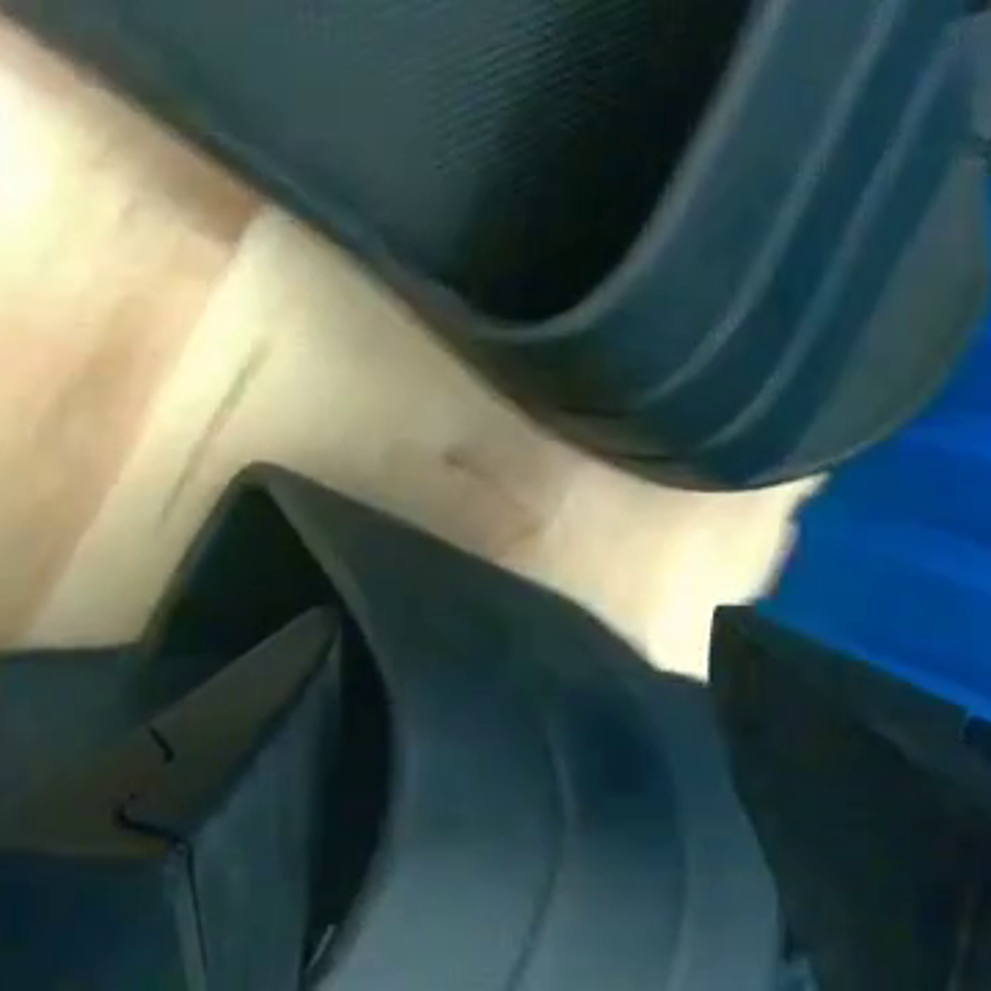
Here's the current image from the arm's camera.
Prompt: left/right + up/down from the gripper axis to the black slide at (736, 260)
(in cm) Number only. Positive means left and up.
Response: (-3, 4)

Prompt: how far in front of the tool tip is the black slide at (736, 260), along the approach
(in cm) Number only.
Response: 3

